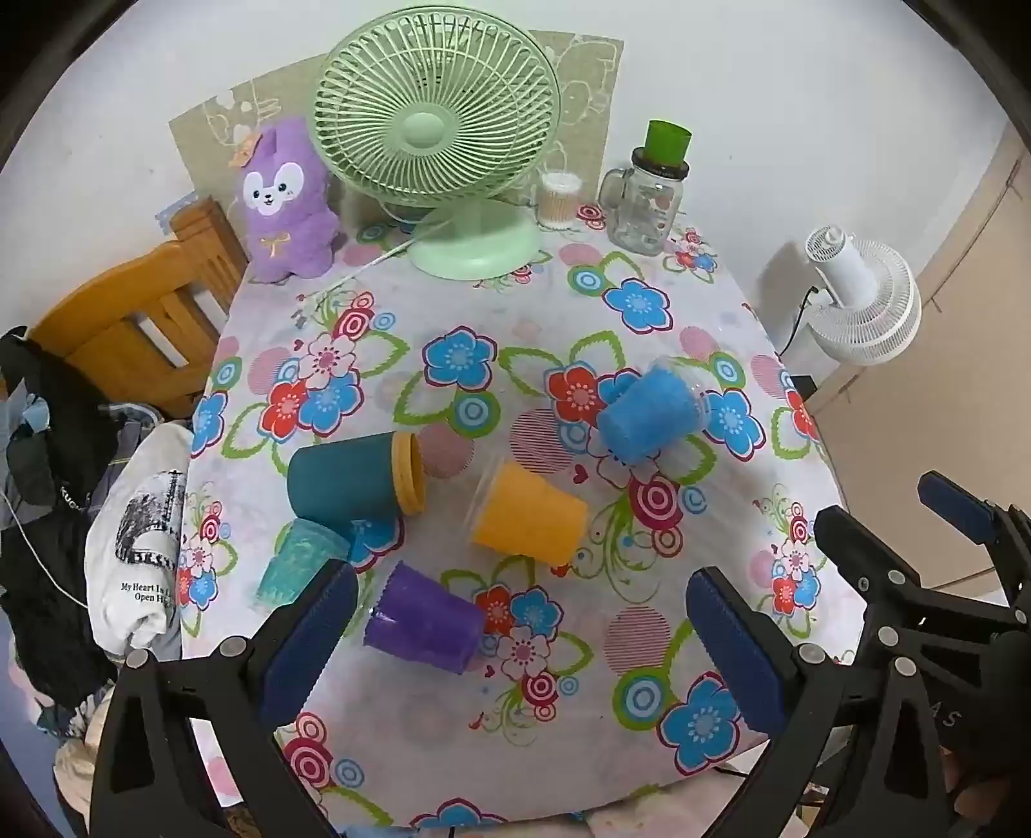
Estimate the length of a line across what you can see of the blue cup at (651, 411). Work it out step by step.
True size ≈ 5.9 cm
Endpoints: (631, 384), (673, 441)
Size in pixels = √((673 - 631)² + (441 - 384)²) = 71 px
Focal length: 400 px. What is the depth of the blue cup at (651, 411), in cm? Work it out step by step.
Distance from the camera = focal length · true size / size in pixels = 400 · 5.9 / 71 = 33.2 cm
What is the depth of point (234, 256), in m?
0.430
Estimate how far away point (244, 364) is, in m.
0.383
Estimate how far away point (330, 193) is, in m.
0.426
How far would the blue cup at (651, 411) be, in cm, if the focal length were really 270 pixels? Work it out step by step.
Distance from the camera = focal length · true size / size in pixels = 270 · 5.9 / 71 = 22.4 cm
